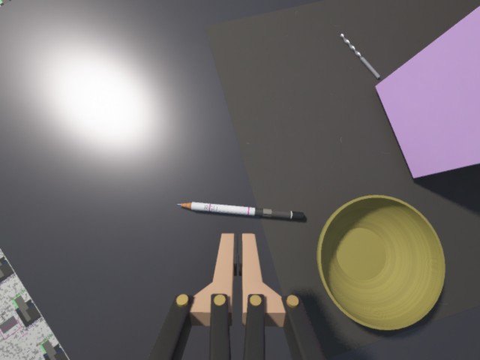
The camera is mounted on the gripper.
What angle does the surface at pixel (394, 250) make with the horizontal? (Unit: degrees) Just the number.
33
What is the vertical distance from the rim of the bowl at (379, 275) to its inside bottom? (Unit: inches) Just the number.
1.2
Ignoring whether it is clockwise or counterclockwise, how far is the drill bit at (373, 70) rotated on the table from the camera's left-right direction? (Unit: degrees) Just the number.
53
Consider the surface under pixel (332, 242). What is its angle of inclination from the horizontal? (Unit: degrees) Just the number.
34
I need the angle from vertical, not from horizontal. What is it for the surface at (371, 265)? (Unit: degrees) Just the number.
90
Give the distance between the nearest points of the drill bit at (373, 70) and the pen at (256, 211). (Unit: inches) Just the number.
6.5
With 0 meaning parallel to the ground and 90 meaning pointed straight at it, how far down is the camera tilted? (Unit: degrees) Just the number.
81
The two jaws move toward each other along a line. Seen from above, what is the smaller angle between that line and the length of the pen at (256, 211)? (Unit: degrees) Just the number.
5
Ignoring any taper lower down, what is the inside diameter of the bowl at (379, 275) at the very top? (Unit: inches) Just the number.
4.0
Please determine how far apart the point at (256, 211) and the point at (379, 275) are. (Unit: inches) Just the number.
5.0
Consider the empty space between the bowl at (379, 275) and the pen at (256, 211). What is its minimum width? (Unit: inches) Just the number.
0.9
